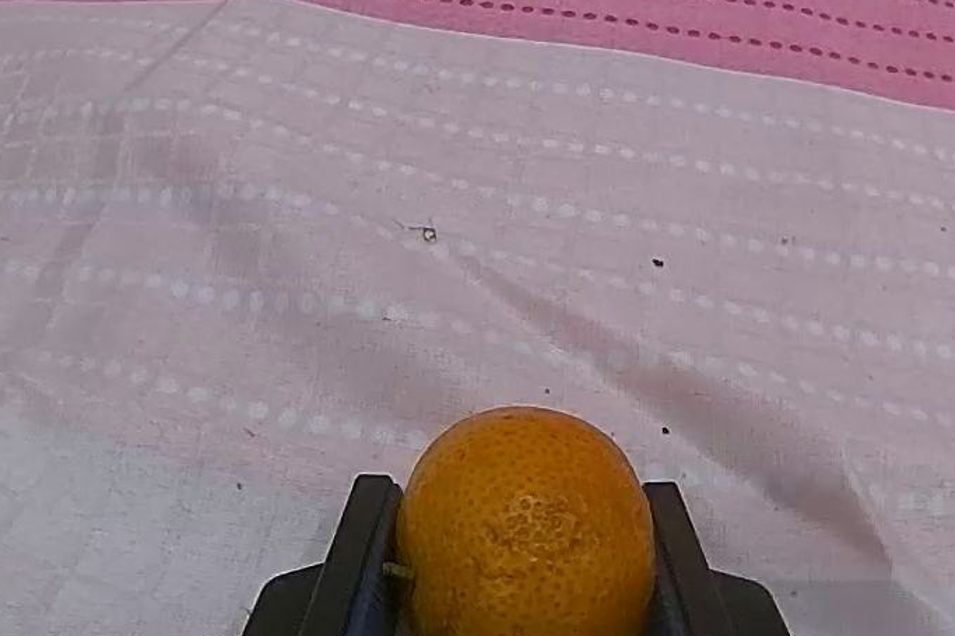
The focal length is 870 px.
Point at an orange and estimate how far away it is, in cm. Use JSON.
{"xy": [527, 575], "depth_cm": 9.1}
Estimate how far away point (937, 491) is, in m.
0.130
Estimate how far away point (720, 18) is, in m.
0.216
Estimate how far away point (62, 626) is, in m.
0.111
